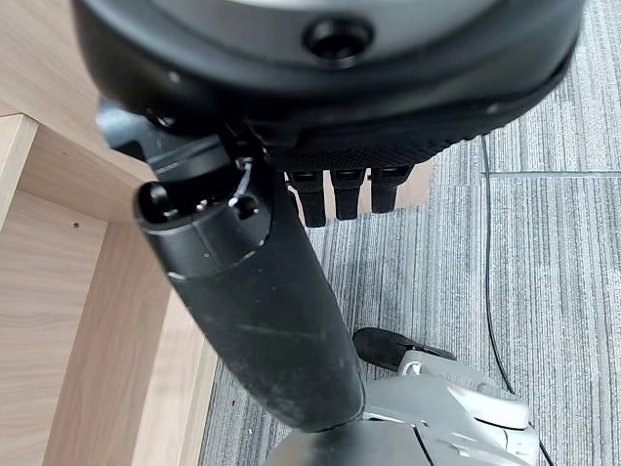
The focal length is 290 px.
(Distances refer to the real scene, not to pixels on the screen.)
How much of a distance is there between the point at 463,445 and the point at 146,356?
63.7cm

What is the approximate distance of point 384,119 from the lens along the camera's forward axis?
0.053 m

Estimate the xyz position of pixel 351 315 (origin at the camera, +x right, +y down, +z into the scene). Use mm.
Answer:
(85, 168, 602)

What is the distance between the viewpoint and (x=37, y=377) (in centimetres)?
57.3

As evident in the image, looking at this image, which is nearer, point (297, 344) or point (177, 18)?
point (177, 18)

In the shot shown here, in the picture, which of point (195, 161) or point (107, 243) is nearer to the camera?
point (195, 161)

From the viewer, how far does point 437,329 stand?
0.556m

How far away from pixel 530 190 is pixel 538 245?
4.39 inches

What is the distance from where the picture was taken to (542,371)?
0.500 metres

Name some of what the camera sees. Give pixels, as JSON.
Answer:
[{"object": "grey carpet", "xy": [545, 263]}]

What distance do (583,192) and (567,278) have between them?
16.8 centimetres

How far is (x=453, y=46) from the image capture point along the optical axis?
0.146 feet

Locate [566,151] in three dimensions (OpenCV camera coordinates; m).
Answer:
(0.502, -0.158, 0.588)

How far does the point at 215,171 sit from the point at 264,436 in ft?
2.154

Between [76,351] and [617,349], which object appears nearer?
[617,349]

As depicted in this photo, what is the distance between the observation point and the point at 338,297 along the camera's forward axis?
61.8cm

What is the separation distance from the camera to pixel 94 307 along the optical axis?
66.3 centimetres

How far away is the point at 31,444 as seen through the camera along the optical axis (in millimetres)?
561
